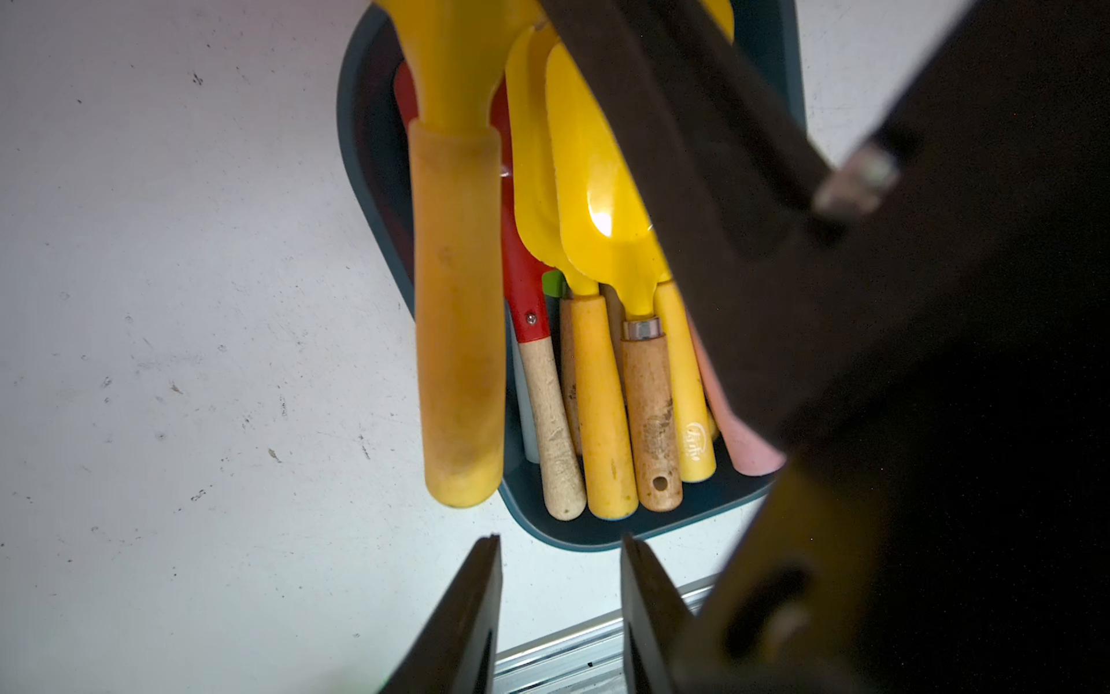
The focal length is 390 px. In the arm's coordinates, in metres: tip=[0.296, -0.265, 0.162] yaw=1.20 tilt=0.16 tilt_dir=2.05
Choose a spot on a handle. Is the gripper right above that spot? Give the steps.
Handle: at (476, 328)
Going straight down, the gripper lands at: (534, 372)
Gap right in the picture: about -0.018 m
Gap up in the picture: about 0.049 m
Picture right, in the arm's axes = (cos(yaw), sin(yaw)) = (cos(1.20), sin(1.20)) = (0.362, 0.932)
Picture up, in the arm's axes = (-sin(yaw), cos(yaw)) = (-0.932, 0.362)
Move = gap right * picture right + gap up * picture up = -0.018 * (0.362, 0.932) + 0.049 * (-0.932, 0.362) = (-0.052, 0.001) m
Target = tip + move = (0.296, -0.265) + (-0.052, 0.001) = (0.244, -0.264) m
Length of the move = sqrt((-0.052)^2 + 0.001^2) = 0.052 m
Lined up (within 0.02 m)? 0.052 >= 0.02, so no
